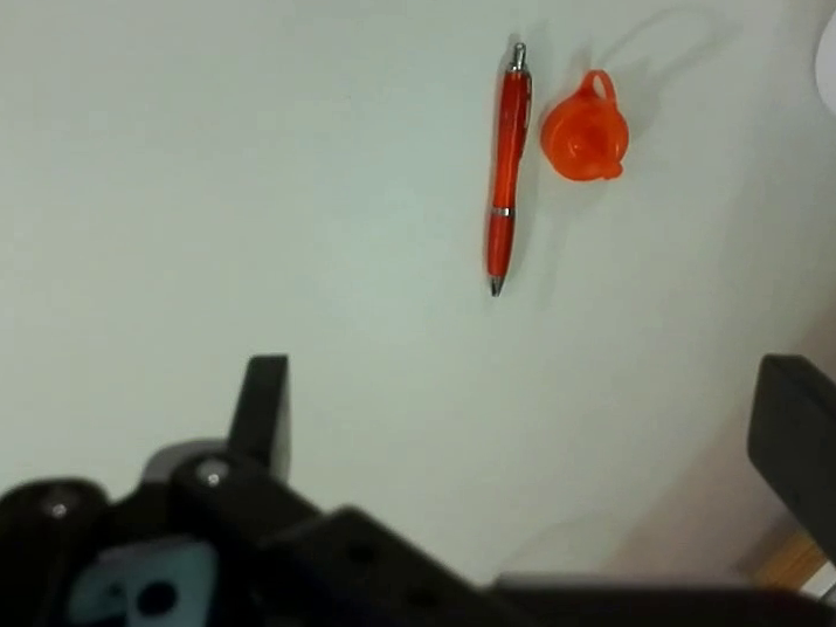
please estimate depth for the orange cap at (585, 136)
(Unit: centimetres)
42 cm.
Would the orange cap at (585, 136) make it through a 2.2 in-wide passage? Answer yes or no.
Yes.
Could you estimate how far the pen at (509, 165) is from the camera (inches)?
17 in.
